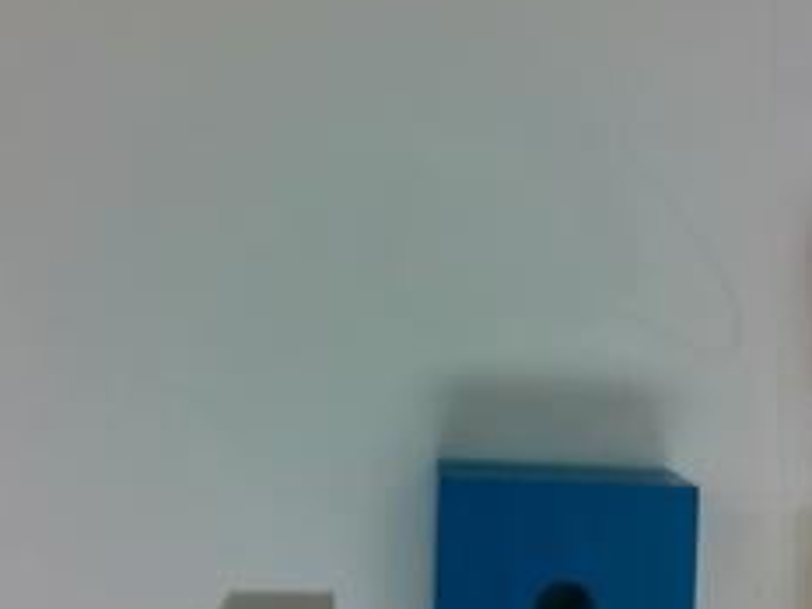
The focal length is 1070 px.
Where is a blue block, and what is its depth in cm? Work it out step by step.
Location: (565, 565)
Opposite edges: (439, 598), (694, 608)
Size in the image = √((694 − 439)² + (608 − 598)²) = 255 px
Physical size ≈ 7.3 cm
Depth = focal length × physical size / size in the image = 1070 × 7.3 / 255 = 30.6 cm
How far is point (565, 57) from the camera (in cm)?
33.6
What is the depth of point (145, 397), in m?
0.339
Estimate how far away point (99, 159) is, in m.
0.336
